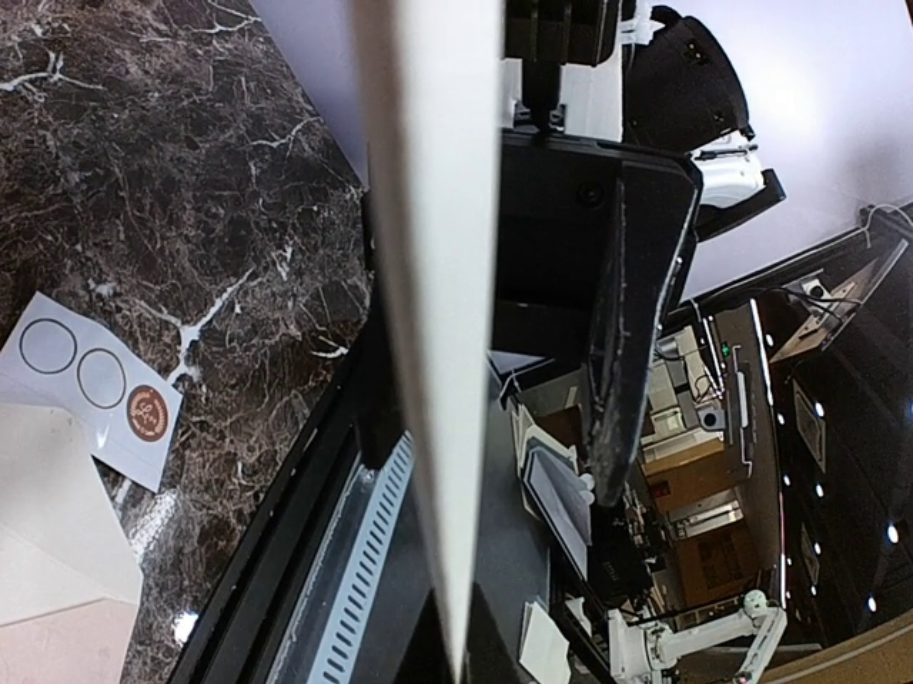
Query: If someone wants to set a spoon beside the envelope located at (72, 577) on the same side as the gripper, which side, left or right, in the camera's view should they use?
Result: right
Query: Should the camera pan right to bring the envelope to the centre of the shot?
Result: no
